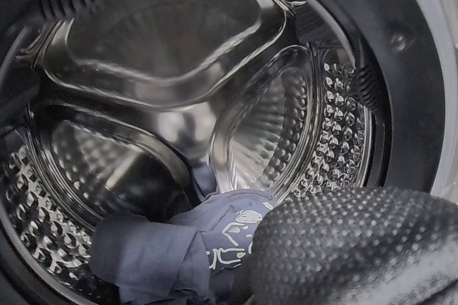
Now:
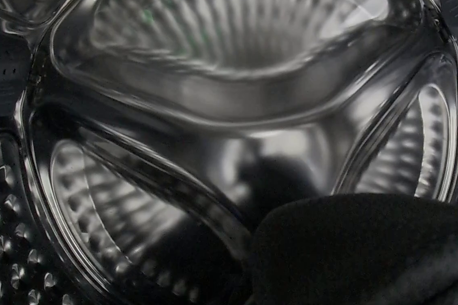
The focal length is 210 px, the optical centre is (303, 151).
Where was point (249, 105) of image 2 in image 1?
[169, 92]
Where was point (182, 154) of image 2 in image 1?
[139, 120]
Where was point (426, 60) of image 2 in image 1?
[286, 51]
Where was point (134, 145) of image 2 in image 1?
[107, 118]
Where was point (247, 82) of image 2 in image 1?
[168, 80]
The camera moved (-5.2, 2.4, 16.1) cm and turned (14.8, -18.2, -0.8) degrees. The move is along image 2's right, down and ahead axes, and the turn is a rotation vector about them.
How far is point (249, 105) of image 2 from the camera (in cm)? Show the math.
In image 1: (169, 92)
Lens distortion: too large to triangulate
Estimated depth ≈ 14.8 cm
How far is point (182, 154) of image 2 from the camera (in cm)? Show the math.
In image 1: (139, 120)
Lens distortion: too large to triangulate
Estimated depth ≈ 14.5 cm
